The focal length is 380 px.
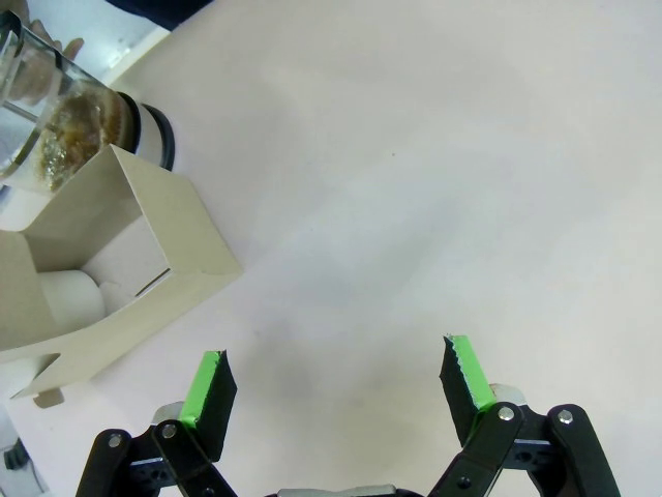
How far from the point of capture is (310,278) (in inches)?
9.78

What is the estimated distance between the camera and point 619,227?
8.57 inches

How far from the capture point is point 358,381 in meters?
0.239

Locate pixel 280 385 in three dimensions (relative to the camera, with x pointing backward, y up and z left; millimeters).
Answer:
(-246, -91, 34)

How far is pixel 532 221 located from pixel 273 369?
204 millimetres

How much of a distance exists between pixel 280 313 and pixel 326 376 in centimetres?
5.2

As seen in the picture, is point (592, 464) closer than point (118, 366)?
Yes

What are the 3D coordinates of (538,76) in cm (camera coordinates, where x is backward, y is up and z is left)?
(-23.4, 13.6, -15.9)

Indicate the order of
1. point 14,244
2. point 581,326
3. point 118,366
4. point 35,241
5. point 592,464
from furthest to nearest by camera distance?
point 118,366, point 581,326, point 35,241, point 14,244, point 592,464

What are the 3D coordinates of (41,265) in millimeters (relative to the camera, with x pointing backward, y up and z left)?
(-224, -9, 218)

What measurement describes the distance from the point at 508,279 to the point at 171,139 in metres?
0.271

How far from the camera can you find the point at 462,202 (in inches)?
9.34

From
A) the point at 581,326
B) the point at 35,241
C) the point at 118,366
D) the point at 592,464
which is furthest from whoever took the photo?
the point at 118,366

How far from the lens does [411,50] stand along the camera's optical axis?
250mm

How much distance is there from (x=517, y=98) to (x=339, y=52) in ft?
0.452

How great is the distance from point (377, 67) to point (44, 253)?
0.911ft

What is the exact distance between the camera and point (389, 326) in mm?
239

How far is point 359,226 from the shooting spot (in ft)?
0.808

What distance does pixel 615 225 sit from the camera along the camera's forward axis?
0.218m

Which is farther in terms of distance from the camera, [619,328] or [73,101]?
[619,328]

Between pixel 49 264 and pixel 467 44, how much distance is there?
0.362 metres

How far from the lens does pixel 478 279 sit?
0.762 feet
